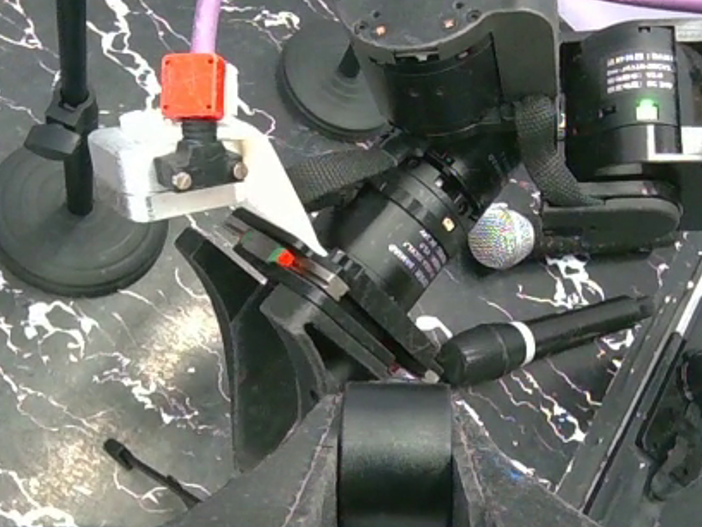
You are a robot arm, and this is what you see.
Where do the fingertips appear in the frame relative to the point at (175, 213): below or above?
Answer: Below.
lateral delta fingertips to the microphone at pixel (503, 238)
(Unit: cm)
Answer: Right: 8.2 cm.
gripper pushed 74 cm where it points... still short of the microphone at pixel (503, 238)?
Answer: No.
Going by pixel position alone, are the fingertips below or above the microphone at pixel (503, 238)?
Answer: Below.
